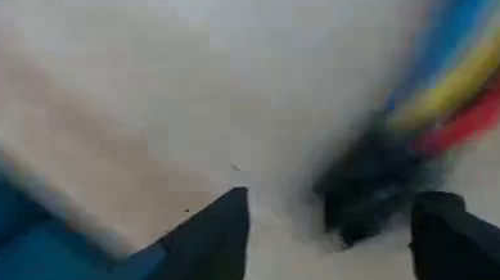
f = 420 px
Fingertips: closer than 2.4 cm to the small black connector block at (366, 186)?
Yes.
